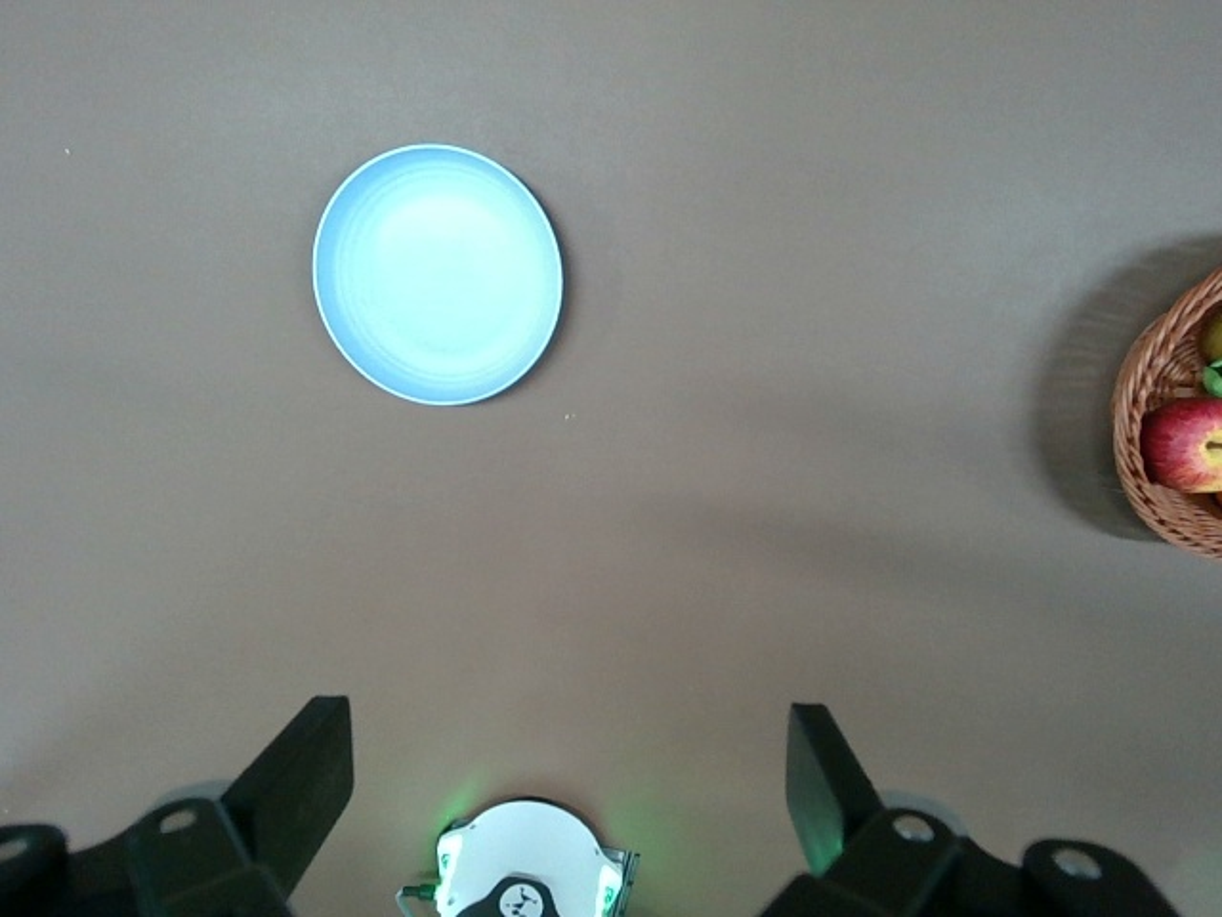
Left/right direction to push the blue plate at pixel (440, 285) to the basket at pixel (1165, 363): right.
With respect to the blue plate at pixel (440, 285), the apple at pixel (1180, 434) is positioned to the right in the frame.
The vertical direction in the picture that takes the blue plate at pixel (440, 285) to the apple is down.
